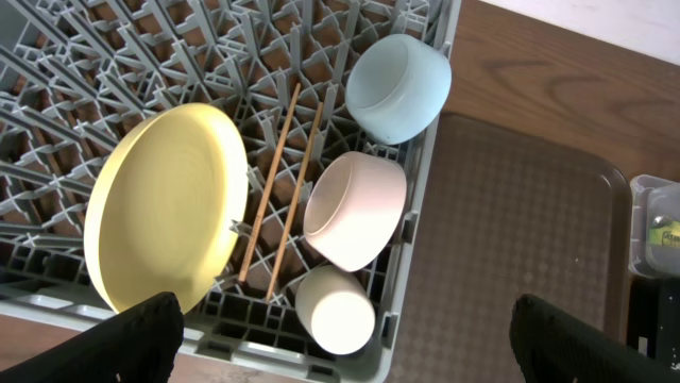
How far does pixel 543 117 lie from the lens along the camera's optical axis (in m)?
0.476

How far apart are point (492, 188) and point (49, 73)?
551mm

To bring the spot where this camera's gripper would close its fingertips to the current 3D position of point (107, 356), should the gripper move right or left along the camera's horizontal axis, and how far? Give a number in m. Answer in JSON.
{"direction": "left", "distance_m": 0.046}

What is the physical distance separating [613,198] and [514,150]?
0.502ft

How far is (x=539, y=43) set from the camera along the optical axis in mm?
497

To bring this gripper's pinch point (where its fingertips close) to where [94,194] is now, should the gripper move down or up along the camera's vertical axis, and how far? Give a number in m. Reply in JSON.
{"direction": "up", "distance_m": 0.033}

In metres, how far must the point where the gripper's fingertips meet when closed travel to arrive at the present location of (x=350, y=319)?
0.218

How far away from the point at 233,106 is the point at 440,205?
0.283 metres

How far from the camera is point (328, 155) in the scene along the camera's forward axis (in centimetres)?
41.9

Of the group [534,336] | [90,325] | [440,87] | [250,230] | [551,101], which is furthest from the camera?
[551,101]

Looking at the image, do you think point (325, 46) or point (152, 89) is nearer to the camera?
point (152, 89)

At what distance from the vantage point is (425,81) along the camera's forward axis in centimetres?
32.9

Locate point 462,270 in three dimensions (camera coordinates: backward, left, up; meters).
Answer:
(-0.423, -0.148, -0.096)

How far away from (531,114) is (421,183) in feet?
0.828

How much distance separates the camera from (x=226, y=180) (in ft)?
1.152

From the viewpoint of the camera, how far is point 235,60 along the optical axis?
0.368 meters

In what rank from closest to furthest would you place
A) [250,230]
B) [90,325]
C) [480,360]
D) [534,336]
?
[534,336] < [90,325] < [250,230] < [480,360]

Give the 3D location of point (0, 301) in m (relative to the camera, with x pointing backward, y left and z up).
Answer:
(-0.279, 0.278, -0.089)

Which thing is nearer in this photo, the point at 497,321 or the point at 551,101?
the point at 497,321

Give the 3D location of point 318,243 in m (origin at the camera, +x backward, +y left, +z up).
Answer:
(-0.312, 0.022, -0.046)

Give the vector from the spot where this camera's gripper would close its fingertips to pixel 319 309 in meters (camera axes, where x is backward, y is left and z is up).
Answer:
(-0.202, 0.019, -0.067)

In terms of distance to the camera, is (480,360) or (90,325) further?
(480,360)

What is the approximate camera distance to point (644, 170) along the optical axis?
480 millimetres

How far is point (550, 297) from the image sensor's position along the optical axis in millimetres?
431

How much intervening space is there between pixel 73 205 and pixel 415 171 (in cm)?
36.6

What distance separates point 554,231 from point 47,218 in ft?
1.976

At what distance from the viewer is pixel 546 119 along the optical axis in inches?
18.75
